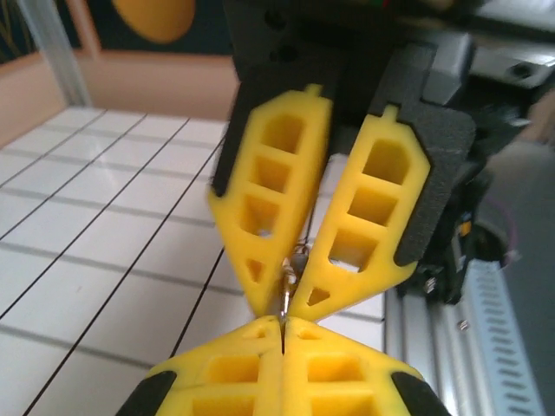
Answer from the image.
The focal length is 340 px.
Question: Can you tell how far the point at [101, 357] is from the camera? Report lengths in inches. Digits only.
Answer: 13.0

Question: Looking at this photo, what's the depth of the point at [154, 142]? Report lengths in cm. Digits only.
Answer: 64.8

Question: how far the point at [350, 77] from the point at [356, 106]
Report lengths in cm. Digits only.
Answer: 1.2

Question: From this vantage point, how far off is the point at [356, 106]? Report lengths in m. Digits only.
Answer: 0.115

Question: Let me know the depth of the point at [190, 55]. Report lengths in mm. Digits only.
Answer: 703

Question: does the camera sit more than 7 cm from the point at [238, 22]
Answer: Yep

